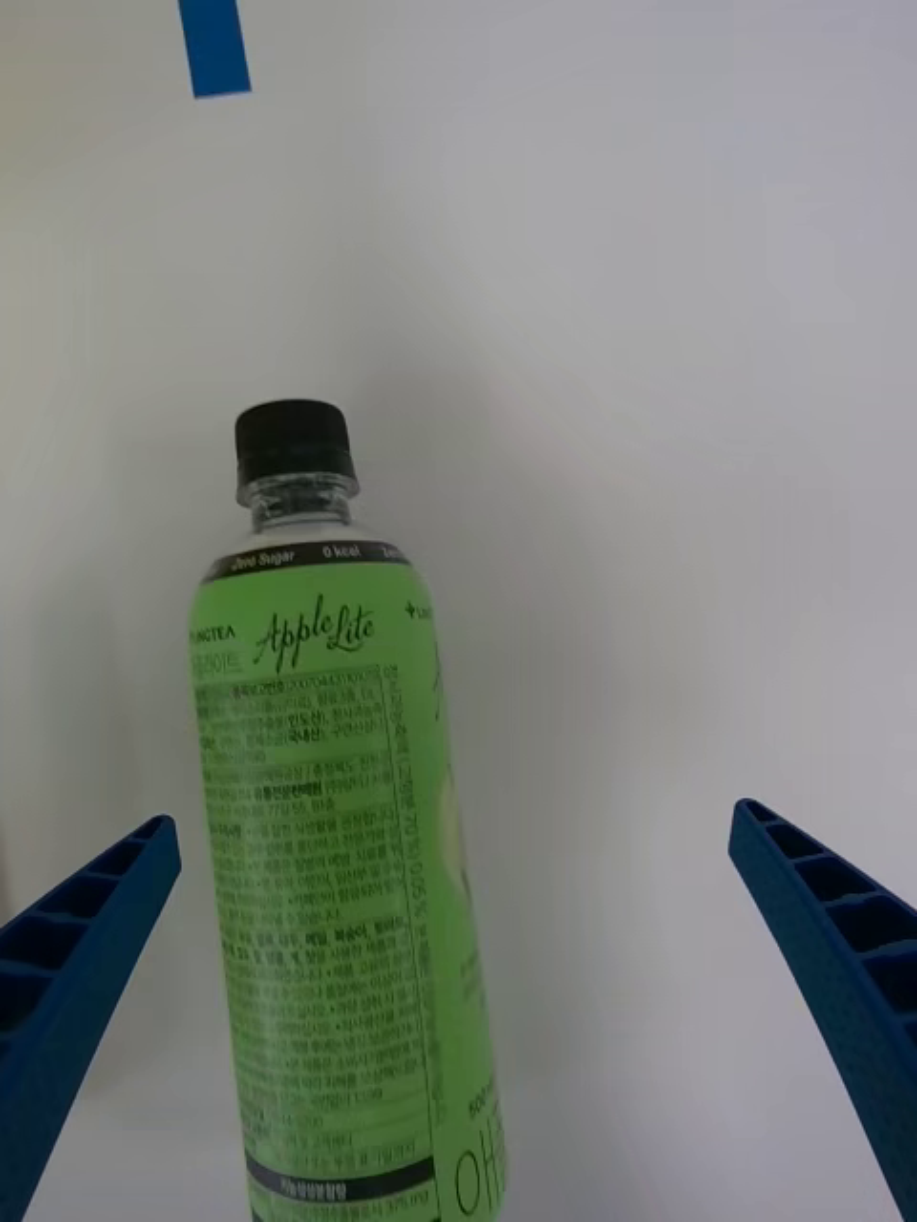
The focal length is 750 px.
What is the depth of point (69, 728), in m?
0.22
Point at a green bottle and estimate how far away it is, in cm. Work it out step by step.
Location: (335, 841)
Edge pixels: (208, 831), (456, 803)
Span in the image = √((456 - 208)² + (831 - 803)²) = 250 px
Actual span ≈ 6.0 cm
Depth = focal length × actual span / span in the image = 750 × 6.0 / 250 = 18.0 cm
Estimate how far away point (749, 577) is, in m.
0.24
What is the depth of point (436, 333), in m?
0.24
